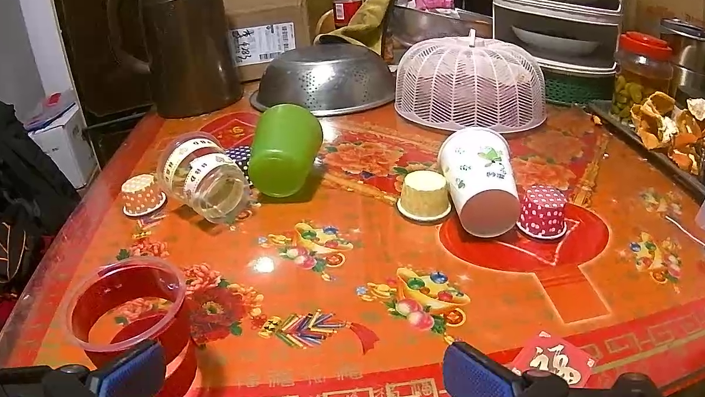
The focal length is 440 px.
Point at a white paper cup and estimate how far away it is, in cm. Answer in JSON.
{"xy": [482, 180], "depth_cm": 32.1}
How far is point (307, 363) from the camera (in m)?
0.275
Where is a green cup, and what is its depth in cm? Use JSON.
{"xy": [285, 151], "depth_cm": 40.3}
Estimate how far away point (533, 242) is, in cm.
33.9
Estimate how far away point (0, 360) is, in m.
0.293
